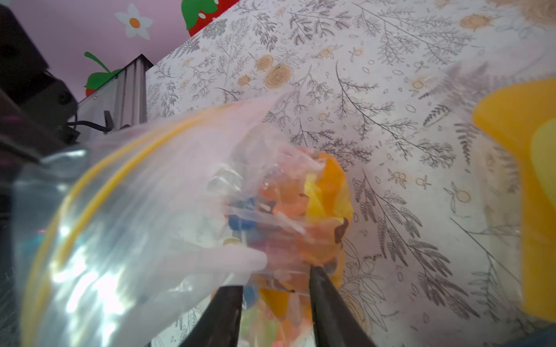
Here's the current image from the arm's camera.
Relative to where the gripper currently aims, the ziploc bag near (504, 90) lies 0.150 m right and 0.074 m up.
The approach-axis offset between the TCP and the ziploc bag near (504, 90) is 0.074 m.
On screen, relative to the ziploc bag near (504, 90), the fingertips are lower.
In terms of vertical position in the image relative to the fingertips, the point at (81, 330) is further down.
